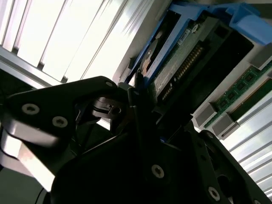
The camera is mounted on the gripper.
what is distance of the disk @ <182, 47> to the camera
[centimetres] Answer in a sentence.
It's 11.0 centimetres away.
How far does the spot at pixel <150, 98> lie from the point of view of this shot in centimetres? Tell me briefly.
About 12.3 centimetres.
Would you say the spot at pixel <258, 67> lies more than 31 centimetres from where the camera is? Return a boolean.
False
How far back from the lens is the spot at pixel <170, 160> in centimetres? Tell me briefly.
Close to 8.2 centimetres.
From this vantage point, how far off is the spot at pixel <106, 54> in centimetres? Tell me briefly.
Depth: 24.1 centimetres.
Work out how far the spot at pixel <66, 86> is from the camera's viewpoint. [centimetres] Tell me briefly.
Approximately 9.0 centimetres.
